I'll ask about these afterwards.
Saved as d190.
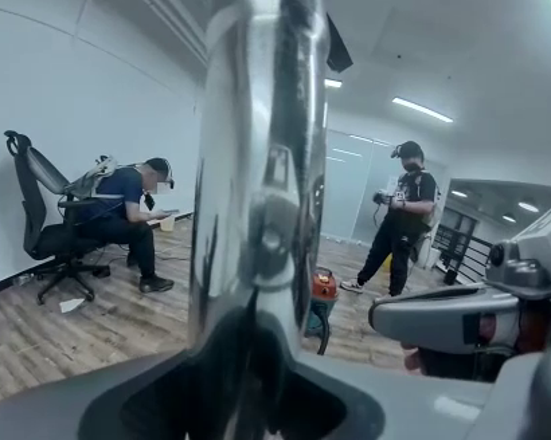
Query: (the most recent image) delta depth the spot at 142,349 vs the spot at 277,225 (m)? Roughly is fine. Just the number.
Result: 0.7
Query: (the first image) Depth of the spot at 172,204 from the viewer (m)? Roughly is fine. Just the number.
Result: 3.2
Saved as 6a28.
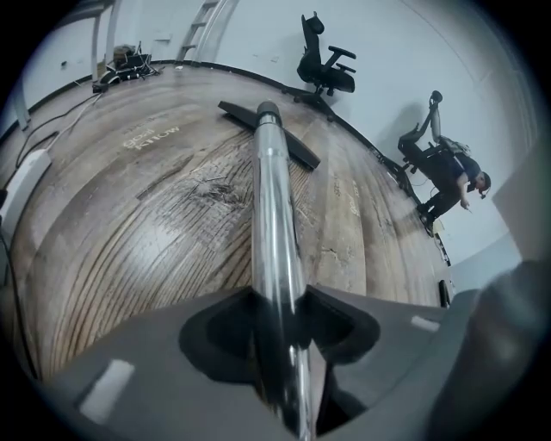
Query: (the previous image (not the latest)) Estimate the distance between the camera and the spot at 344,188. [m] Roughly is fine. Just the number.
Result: 4.8
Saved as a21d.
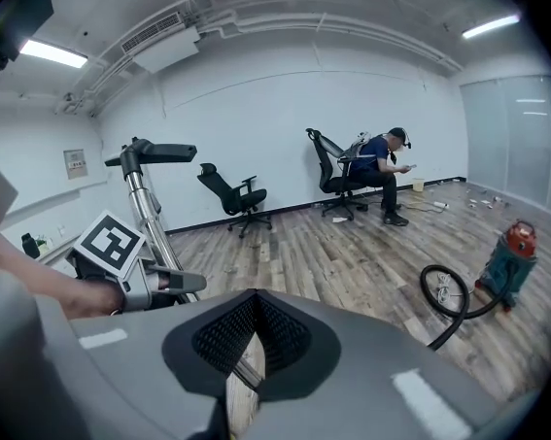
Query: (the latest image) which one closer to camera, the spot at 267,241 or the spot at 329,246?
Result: spot at 329,246
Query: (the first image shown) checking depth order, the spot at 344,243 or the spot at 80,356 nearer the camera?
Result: spot at 80,356
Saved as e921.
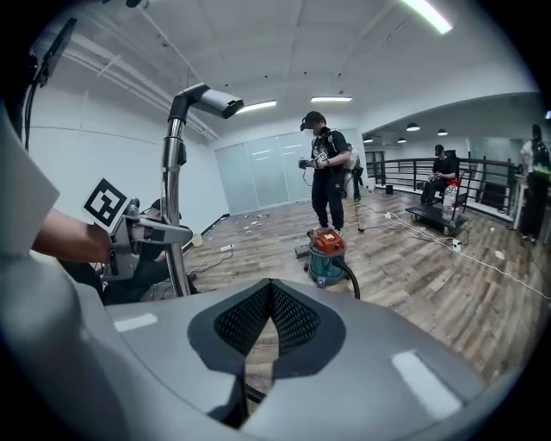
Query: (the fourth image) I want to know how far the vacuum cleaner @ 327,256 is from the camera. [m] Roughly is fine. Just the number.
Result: 0.9
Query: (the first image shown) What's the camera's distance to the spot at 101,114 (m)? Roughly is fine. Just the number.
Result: 1.5
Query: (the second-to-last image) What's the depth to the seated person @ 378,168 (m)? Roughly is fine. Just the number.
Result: 1.4
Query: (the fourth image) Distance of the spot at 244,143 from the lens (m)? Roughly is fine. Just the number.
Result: 4.0
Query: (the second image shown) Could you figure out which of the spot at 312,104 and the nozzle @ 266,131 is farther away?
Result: spot at 312,104
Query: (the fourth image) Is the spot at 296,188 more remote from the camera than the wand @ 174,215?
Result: Yes
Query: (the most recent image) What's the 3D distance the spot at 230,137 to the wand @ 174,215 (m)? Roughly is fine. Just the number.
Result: 4.7
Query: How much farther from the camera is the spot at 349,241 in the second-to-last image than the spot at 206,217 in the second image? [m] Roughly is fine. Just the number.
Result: 1.3
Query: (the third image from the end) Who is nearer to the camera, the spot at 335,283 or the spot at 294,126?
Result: spot at 335,283
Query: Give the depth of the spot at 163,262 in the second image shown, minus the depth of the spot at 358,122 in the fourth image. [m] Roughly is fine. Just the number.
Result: -3.8
